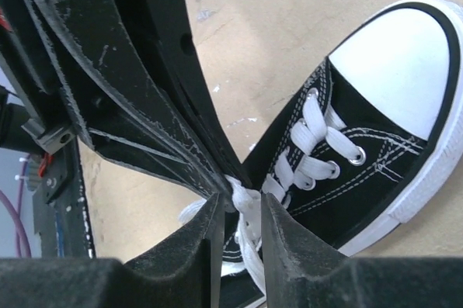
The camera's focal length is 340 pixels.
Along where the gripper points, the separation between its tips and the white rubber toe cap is 0.051 metres.
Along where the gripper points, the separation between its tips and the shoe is 0.023 metres.
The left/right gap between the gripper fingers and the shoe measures 0.055 metres to the right.
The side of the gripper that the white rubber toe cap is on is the right.
